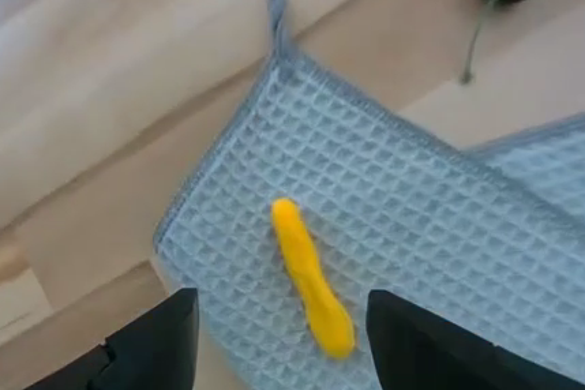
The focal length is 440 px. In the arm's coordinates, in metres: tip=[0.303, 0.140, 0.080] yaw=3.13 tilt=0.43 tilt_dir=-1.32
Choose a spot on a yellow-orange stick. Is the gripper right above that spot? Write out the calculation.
Yellow-orange stick: at (311, 277)
Spot straight below the gripper: (292, 282)
Gap right in the picture: about 0.010 m
Gap up in the picture: about 0.002 m
Picture right, in the arm's axes = (cos(yaw), sin(yaw)) = (cos(3.13), sin(3.13)) = (-1.000, 0.012)
Picture up, in the arm's axes = (-sin(yaw), cos(yaw)) = (-0.012, -1.000)
Move = gap right * picture right + gap up * picture up = 0.010 * (-1.000, 0.012) + 0.002 * (-0.012, -1.000) = (-0.010, -0.002) m
Target = tip + move = (0.303, 0.140) + (-0.010, -0.002) = (0.293, 0.138) m
Length of the move = sqrt((-0.010)^2 + (-0.002)^2) = 0.010 m
Lined up (within 0.02 m)? 0.010 < 0.02, so yes
